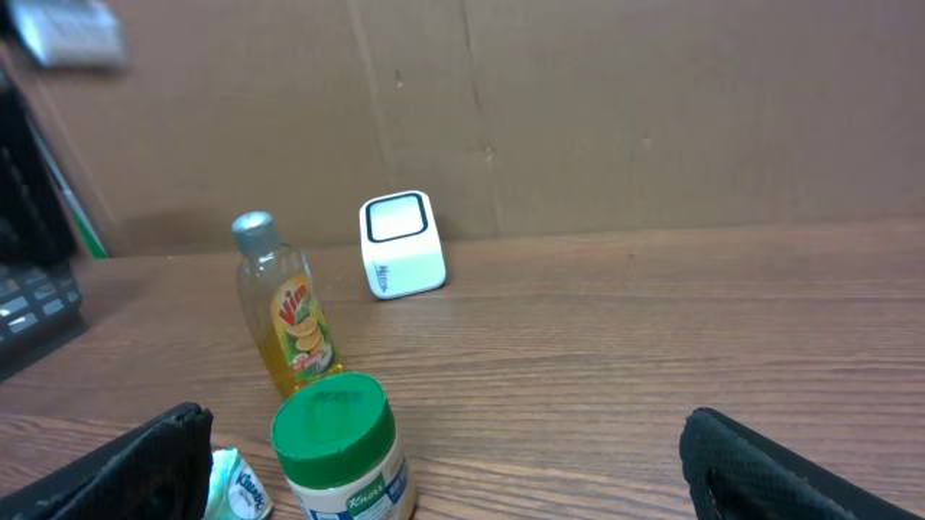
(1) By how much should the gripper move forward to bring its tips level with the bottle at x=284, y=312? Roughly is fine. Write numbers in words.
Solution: Ten inches.
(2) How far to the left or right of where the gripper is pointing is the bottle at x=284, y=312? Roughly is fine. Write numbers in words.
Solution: Five inches left.
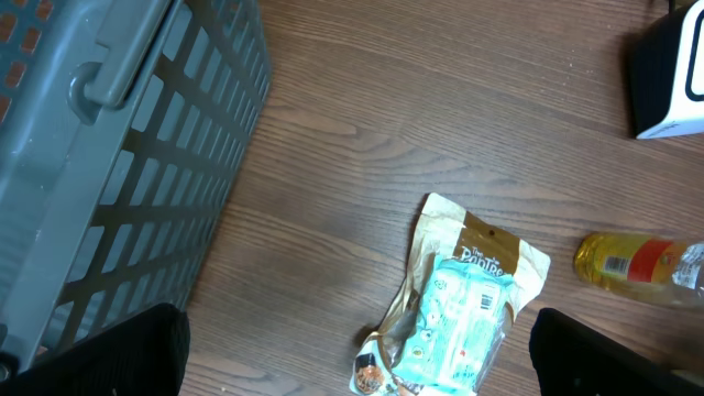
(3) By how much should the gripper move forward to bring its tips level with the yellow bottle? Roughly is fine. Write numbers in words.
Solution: Seven inches.
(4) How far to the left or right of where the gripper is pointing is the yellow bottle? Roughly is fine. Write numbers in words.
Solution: Ten inches right.
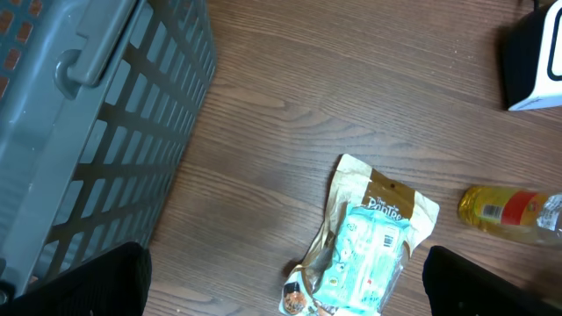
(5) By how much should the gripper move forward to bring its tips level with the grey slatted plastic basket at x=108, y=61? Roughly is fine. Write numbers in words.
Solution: Three inches.
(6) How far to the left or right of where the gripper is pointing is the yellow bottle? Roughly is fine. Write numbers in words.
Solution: Ten inches right.
